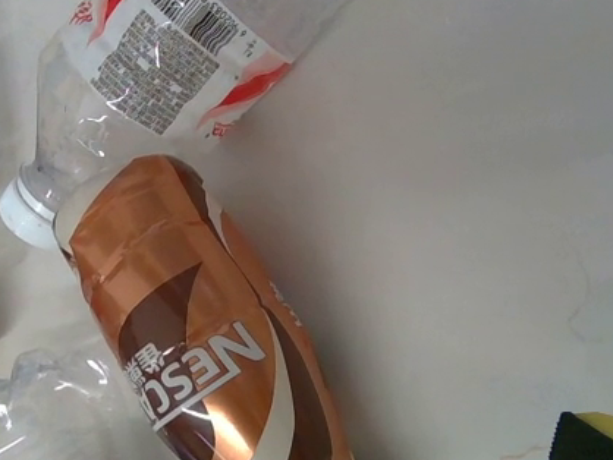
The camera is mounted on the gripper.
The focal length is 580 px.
What's the camera depth reading for the brown bottle at pixel (203, 366)?
[a] 0.081 metres
[b] 0.153 metres
Answer:
[b] 0.153 metres
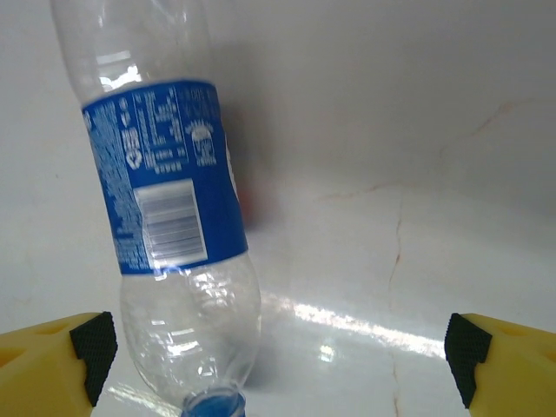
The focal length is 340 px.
What's the camera depth reading for pixel (135, 325)?
[a] 0.145 metres
[b] 0.097 metres
Answer:
[a] 0.145 metres
